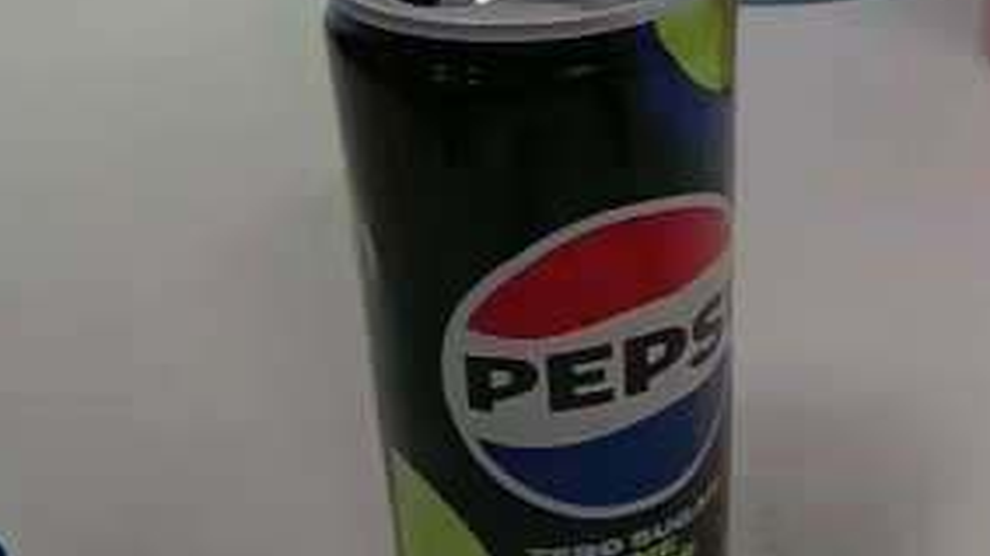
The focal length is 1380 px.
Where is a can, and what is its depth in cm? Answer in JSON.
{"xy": [540, 141], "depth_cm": 15.6}
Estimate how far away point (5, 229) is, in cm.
33.1
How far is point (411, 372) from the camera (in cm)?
18.0
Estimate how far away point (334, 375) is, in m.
0.271
